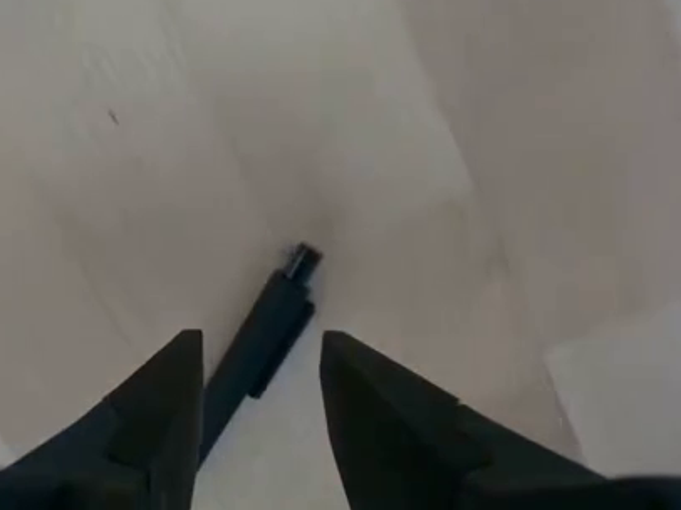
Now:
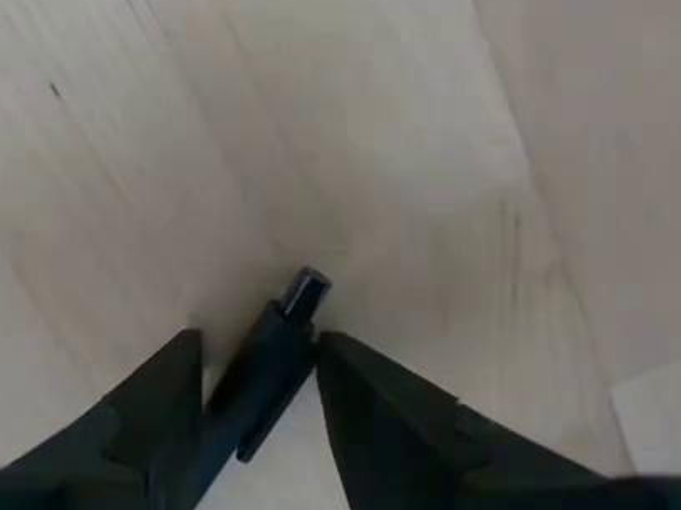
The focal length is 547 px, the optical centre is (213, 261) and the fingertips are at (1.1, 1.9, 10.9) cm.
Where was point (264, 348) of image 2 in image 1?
[271, 305]
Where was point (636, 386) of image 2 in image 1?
[566, 356]
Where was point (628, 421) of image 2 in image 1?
[560, 384]
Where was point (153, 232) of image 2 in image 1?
[185, 220]
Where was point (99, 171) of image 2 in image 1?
[145, 175]
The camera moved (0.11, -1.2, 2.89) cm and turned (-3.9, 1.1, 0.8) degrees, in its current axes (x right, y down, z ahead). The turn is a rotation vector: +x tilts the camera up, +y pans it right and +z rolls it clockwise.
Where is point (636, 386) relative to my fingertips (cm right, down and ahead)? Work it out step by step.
In image 1: (566, 356)
Lens distortion: small
Corrected for the turn = (566, 356) rotated by (3.9, -1.1, -0.8) degrees = (549, 312)
Parallax in x = 549 - 636 = -87 px
Pixels from centre = 549 - 213 = 336 px
Depth = (focal length * move right - pixels from centre * move ahead) / parallax = (547 * 0.11 - 336 * 2.89) / (-87) = (60.17 - 971.04) / (-87) = -910.87 / (-87) = 10.5 cm
Right of the camera = (x - centre x) * depth / focal length = (636 - 213) * 10.5 / 547 = 8.1 cm
Down from the camera = (y - centre y) * depth / focal length = (386 - 261) * 10.5 / 547 = 2.4 cm
Offset = (right, down, depth) - fingertips = (8.1, 2.4, 10.5) - (1.1, 1.9, 10.9) = (7.0, 0.5, -0.4) cm
Would the fingertips close on that exact spot? no
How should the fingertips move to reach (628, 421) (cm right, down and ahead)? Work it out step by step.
In image 1: (560, 384)
Lens distortion: small
Corrected for the turn = (560, 384) rotated by (3.9, -1.1, -0.8) degrees = (543, 340)
Parallax in x = 543 - 628 = -85 px
Pixels from centre = 543 - 213 = 330 px
Depth = (focal length * move right - pixels from centre * move ahead) / parallax = (547 * 0.11 - 330 * 2.89) / (-85) = (60.17 - 953.7) / (-85) = -893.53 / (-85) = 10.5 cm
Right of the camera = (x - centre x) * depth / focal length = (628 - 213) * 10.5 / 547 = 8.0 cm
Down from the camera = (y - centre y) * depth / focal length = (421 - 261) * 10.5 / 547 = 3.1 cm
Offset = (right, down, depth) - fingertips = (8.0, 3.1, 10.5) - (1.1, 1.9, 10.9) = (6.9, 1.2, -0.4) cm
Would the fingertips close on that exact spot? no
